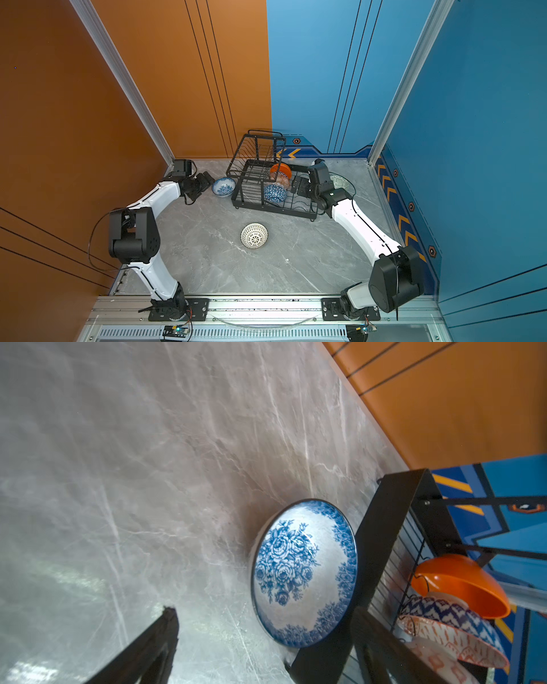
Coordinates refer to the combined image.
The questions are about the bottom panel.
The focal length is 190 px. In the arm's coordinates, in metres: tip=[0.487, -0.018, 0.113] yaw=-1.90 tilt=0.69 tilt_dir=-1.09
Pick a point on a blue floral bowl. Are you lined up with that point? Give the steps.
Blue floral bowl: pixel (301, 573)
Going straight down, the gripper lands at: (212, 570)
Offset right in the image ≈ 0.096 m
Offset up in the image ≈ -0.014 m
Image right, in the arm's axes = (cos(yaw), sin(yaw)) = (cos(-1.90), sin(-1.90)) = (-0.323, -0.946)
Image up, in the arm's axes = (-sin(yaw), cos(yaw)) = (0.946, -0.323)
Move = offset right × image right + offset up × image up = 0.096 × (-0.323, -0.946) + (-0.014) × (0.946, -0.323) = (-0.044, -0.086) m
New position = tip + move = (0.487, -0.018) + (-0.044, -0.086) = (0.443, -0.104) m
Distance to move = √((-0.044)² + (-0.086)²) = 0.097 m
Lined up (within 0.02 m)? 0.097 ≥ 0.02, so no
